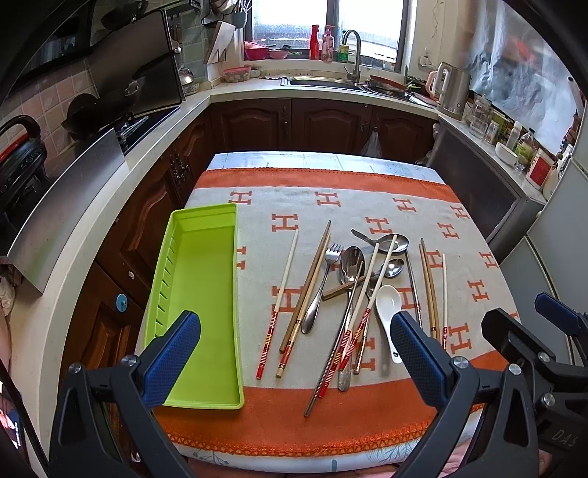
Give the 3D distance separating the point at (436,207) and the point at (406,222). -> The actual distance between the point at (436,207) and the point at (406,222) is close to 13.0 centimeters.
Give the 3D distance separating the point at (205,71) and the point at (219,211). -> The actual distance between the point at (205,71) and the point at (219,211) is close to 94.2 centimeters.
Give the 3D distance separating the point at (253,117) and the point at (213,206). -> The actual distance between the point at (253,117) and the point at (213,206) is close to 71.2 centimeters.
quick check: the point at (219,211) or the point at (253,117) closer to cam? -> Comparing the point at (219,211) with the point at (253,117), the nearer to the camera is the point at (219,211).
